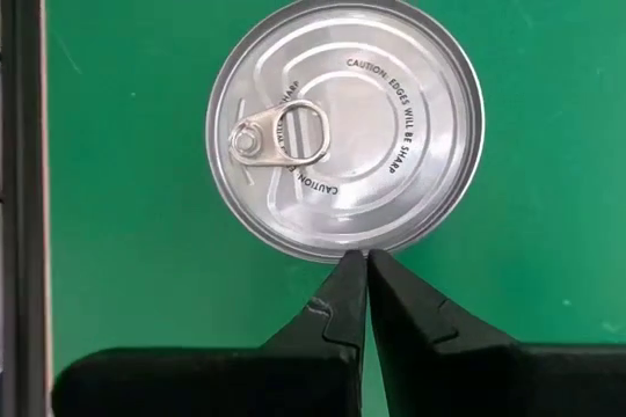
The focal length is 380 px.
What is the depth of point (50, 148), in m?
0.17
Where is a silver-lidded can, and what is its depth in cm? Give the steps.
Location: (358, 58)
Endpoints: (206, 130), (483, 130)
Apparent size = 483 - 206 = 277 px
Real size: about 8.7 cm
Distance = focal length * real size / apparent size = 380 * 8.7 / 277 = 11.9 cm
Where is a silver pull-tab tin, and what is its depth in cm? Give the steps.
Location: (255, 150)
Endpoints: (231, 133), (328, 133)
Apparent size = 328 - 231 = 97 px
Real size: about 3.1 cm
Distance = focal length * real size / apparent size = 380 * 3.1 / 97 = 12.1 cm
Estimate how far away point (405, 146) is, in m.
0.12
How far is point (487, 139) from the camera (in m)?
0.15
